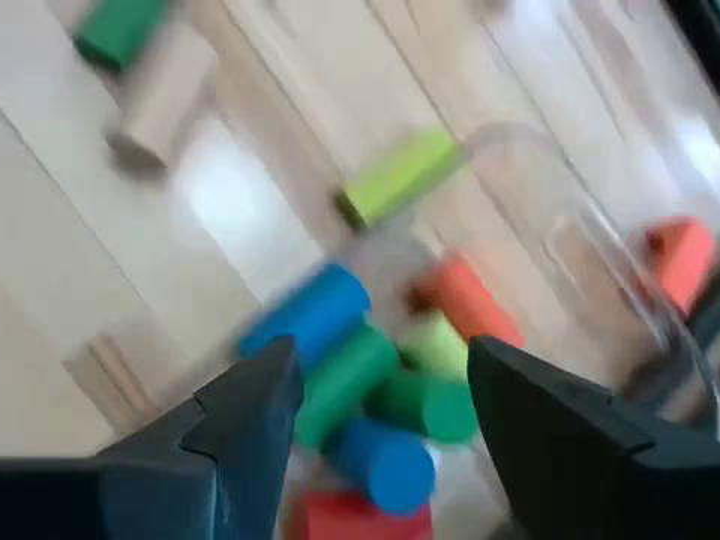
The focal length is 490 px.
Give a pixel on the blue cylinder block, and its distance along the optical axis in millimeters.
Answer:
(311, 312), 223 millimeters

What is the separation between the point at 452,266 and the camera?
0.252 metres

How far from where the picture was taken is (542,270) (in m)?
0.314

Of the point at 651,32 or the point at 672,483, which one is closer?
the point at 672,483

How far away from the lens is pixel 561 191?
32.8 cm

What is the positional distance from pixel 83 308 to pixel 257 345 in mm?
81

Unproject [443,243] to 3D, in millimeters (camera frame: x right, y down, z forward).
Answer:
(49, -15, 289)

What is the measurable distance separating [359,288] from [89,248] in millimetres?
126

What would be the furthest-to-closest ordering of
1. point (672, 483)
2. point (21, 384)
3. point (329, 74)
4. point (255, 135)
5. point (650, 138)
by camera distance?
point (650, 138), point (329, 74), point (255, 135), point (21, 384), point (672, 483)

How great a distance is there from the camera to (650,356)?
0.336 metres

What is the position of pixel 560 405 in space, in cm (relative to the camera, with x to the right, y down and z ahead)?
(3.0, 2.0, 7.3)

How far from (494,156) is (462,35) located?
0.081 metres

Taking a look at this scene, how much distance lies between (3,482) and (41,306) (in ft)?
0.687

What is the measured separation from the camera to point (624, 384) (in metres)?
0.324

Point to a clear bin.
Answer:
[582,225]

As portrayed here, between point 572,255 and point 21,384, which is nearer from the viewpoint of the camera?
point 21,384

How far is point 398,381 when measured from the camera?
22.6 cm

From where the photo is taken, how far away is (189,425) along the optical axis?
0.212ft

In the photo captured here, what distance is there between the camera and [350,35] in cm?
28.4
